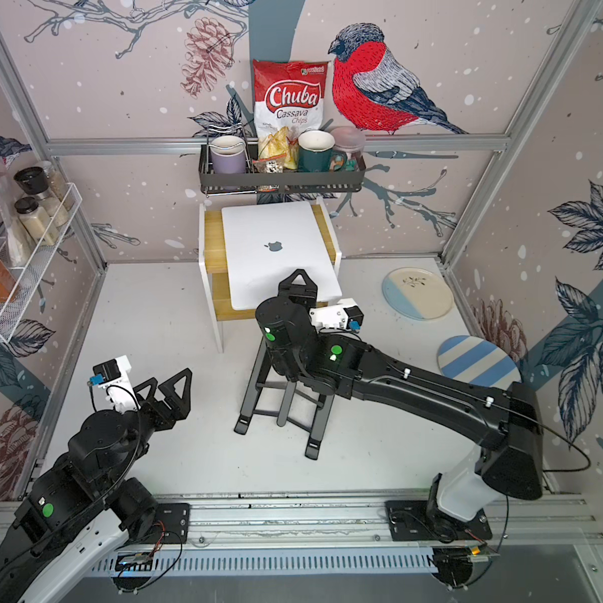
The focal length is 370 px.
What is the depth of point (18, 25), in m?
0.763
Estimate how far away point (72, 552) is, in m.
0.585
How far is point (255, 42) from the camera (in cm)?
80.7
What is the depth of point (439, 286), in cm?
115.9
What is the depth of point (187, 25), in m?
0.783
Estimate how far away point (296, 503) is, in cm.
77.8
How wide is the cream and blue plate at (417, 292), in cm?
21.7
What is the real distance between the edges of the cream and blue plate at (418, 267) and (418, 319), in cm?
18.9
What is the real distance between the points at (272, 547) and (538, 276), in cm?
86.9
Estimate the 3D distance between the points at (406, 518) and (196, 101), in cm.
104.7
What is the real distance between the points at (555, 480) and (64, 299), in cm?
141.2
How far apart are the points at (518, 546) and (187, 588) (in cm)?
63.3
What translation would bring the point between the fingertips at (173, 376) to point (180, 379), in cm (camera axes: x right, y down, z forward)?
2.6, -0.9, -5.6
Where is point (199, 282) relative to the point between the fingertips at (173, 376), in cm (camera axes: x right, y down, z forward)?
3.5, -17.6, 9.2
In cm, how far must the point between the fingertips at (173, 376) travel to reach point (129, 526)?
26.0
